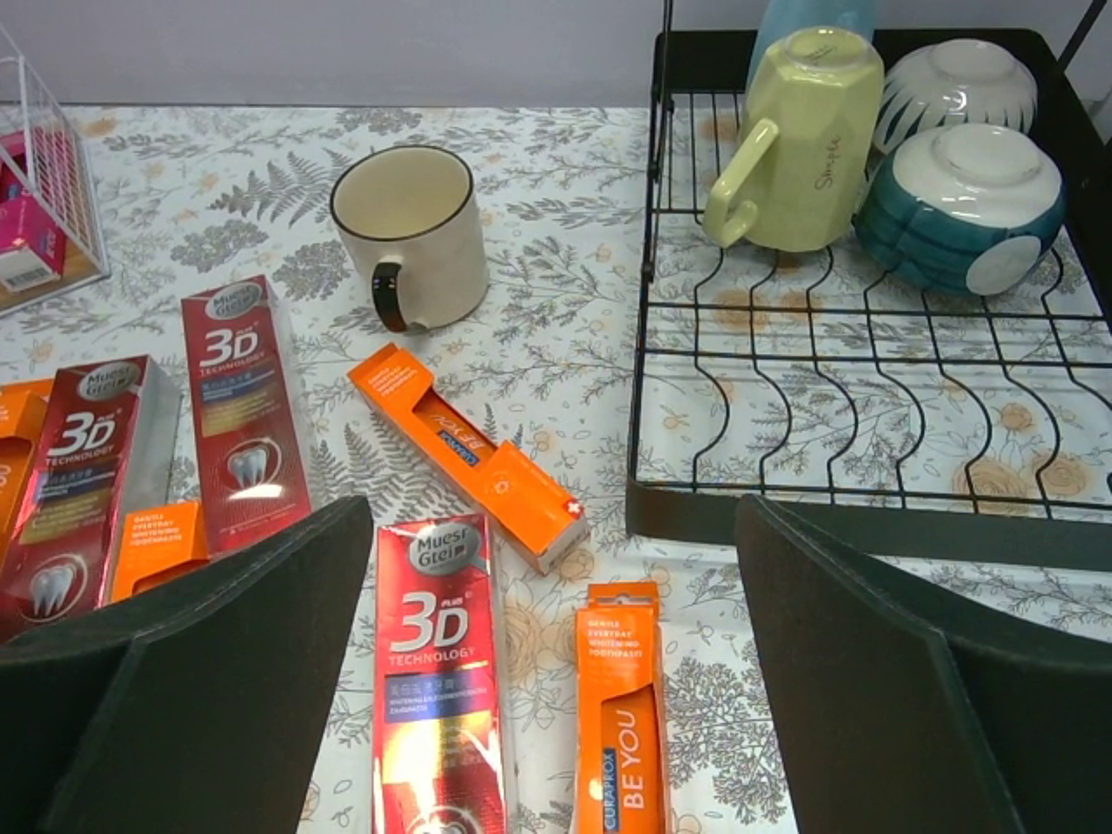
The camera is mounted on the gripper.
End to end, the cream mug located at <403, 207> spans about 117 millimetres.
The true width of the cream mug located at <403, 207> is 81 millimetres.
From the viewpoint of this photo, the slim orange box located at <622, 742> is 297 millimetres away.
